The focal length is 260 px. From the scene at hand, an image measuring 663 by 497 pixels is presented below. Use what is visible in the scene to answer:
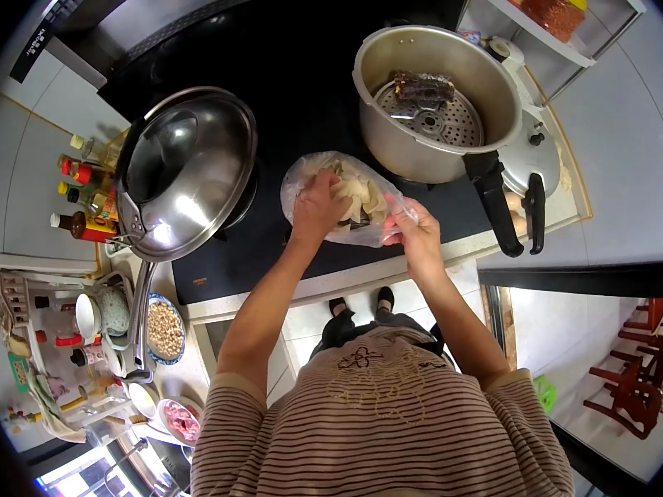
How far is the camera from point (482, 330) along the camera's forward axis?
288mm

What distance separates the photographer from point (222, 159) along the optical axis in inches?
14.01

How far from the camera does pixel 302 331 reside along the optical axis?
4.142 feet

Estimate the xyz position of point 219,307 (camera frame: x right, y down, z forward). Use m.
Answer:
(-0.246, 0.130, 0.514)

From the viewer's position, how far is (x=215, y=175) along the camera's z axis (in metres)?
0.357

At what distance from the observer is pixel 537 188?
43.2 centimetres

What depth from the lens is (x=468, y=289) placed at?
1213 mm

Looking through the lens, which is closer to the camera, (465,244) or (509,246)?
(509,246)

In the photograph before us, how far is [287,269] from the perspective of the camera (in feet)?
1.153

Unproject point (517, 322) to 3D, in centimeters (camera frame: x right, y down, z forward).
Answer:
(103.2, 42.7, 111.0)

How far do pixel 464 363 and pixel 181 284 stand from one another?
0.581 meters

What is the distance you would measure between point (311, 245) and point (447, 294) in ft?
0.652

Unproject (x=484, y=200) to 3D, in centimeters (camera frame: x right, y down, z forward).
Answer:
(19.8, -6.1, 28.4)

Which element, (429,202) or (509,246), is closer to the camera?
(509,246)

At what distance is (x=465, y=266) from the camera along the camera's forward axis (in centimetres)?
120.7

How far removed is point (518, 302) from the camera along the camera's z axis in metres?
1.112

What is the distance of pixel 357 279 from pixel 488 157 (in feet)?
1.070

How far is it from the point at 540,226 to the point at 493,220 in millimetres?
301

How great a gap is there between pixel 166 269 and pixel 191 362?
0.782 ft

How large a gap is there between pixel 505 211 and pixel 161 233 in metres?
0.525
